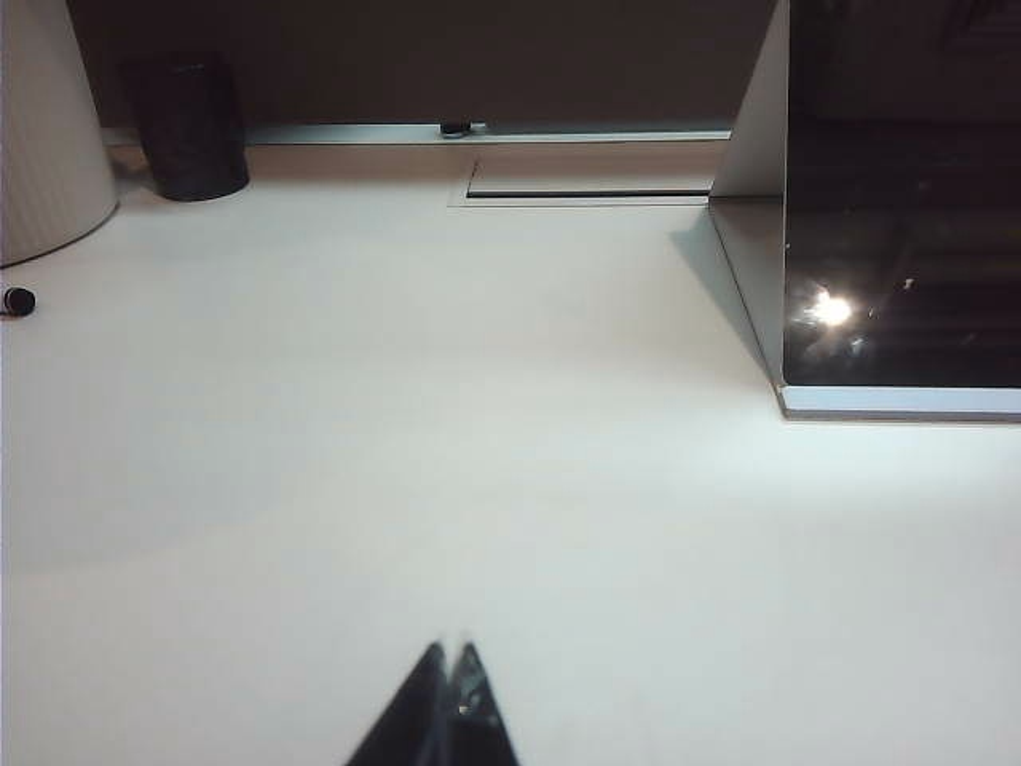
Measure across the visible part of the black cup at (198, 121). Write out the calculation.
True span ≈ 7.4 cm
Edge pixels: (140, 136), (239, 112)
Span in pixels = √((239 − 140)² + (136 − 112)²) = 102 px
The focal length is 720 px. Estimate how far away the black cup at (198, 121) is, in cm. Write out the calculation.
Distance from the camera = focal length × true span / span in pixels = 720 × 7.4 / 102 = 52.2 cm
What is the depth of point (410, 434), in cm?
33.0
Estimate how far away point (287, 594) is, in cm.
26.2
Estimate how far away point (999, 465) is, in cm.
30.1
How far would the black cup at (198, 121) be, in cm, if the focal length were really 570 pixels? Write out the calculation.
Distance from the camera = focal length × true span / span in pixels = 570 × 7.4 / 102 = 41.4 cm
